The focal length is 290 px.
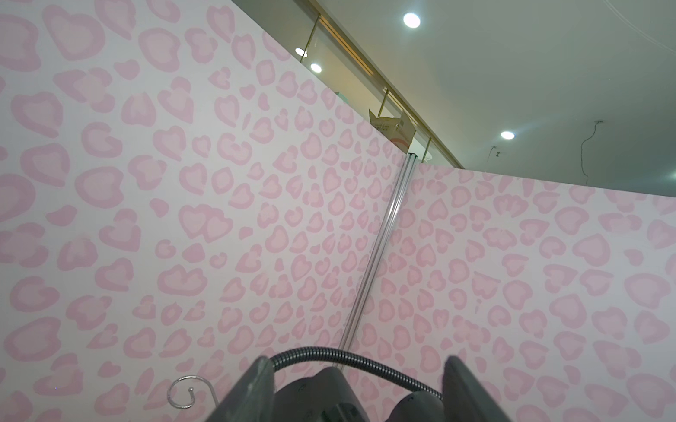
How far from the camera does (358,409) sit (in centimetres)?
17.7

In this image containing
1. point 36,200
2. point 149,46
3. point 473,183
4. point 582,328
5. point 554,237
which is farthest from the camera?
point 473,183

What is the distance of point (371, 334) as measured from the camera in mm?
1023

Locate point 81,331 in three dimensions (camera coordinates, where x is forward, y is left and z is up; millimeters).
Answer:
(573, 476, -209)

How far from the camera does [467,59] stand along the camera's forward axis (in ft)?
6.76

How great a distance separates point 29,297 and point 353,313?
819 millimetres

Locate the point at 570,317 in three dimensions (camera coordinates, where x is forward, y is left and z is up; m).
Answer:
(0.675, -0.569, -0.243)

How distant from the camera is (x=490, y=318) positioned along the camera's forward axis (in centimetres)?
79.0

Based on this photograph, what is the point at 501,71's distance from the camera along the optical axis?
2.00m

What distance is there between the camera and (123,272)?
0.60m

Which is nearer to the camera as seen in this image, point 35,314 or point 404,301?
point 35,314

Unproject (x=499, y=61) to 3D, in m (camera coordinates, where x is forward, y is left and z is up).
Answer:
(1.943, -1.134, 0.974)

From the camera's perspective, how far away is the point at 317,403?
0.18 metres

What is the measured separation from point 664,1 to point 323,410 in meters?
2.08

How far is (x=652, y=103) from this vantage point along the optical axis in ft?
5.58

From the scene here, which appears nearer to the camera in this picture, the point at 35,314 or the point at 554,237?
the point at 35,314

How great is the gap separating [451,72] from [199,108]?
218.4cm

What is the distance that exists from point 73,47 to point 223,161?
0.29m

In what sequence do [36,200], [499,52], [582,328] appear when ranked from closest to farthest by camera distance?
[36,200] → [582,328] → [499,52]

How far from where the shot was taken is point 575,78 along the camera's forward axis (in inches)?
70.34

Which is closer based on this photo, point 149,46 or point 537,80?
point 149,46

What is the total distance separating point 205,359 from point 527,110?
2652mm

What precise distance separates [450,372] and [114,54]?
0.69m
